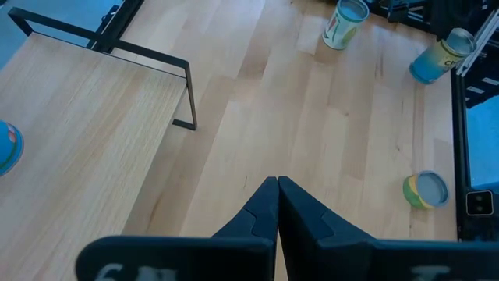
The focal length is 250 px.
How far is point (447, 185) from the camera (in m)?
0.45
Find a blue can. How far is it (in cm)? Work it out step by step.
Location: (439, 58)
Endpoints: (434, 44), (451, 68)
Size in the image = sqrt((451 - 434)^2 + (68 - 44)^2) = 29 px
Physical size ≈ 6.3 cm
Distance = focal length * physical size / size in the image = 250 * 6.3 / 29 = 54.3 cm
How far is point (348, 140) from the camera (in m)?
0.49
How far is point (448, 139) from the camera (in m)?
0.53
